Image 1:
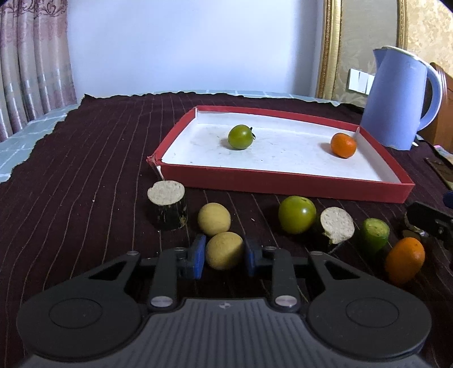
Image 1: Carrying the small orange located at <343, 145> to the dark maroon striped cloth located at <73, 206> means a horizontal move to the left in the frame.
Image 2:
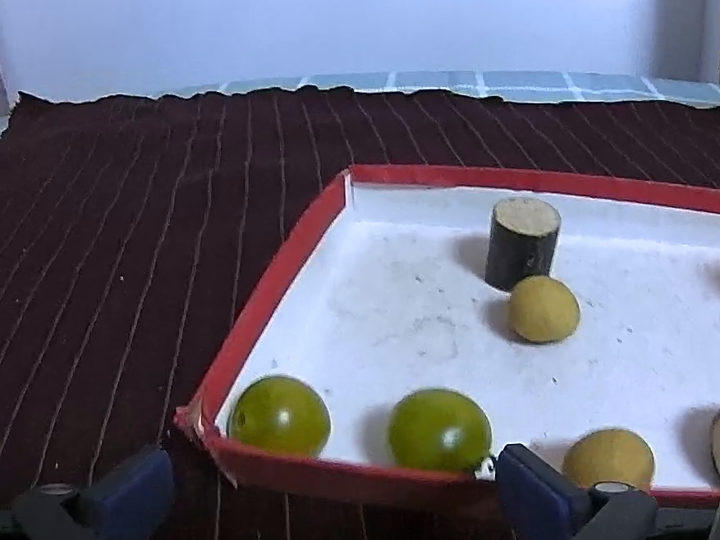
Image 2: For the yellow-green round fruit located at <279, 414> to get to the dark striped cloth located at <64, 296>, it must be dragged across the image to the left.
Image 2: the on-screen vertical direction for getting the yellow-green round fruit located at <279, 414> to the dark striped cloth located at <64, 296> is up
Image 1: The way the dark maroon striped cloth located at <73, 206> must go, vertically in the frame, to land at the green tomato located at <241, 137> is up.
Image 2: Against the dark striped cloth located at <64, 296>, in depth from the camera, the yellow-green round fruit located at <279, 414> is closer.
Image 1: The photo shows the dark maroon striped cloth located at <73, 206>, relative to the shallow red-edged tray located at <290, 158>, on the left.
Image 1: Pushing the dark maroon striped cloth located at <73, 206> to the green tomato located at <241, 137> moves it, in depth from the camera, farther
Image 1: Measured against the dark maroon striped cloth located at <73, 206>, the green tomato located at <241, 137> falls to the right in the image.
